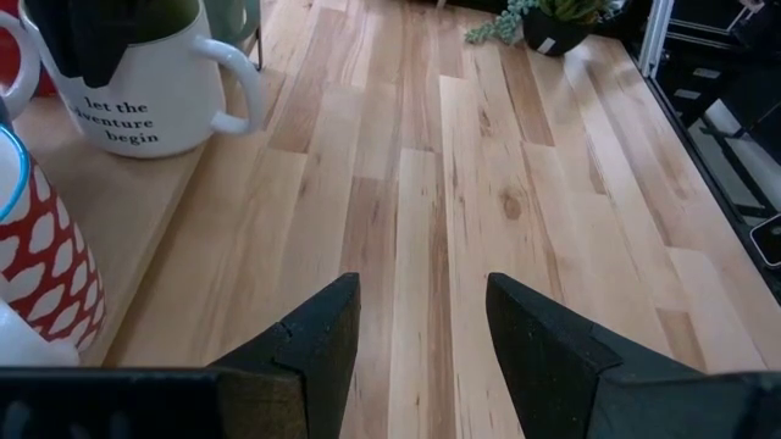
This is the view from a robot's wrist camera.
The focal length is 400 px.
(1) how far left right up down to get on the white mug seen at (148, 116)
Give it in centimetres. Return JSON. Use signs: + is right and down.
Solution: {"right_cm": -17, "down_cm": -3}
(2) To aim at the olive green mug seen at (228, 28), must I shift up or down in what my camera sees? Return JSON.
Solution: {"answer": "up"}
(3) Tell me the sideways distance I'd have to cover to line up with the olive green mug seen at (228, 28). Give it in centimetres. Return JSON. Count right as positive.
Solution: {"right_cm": -14}
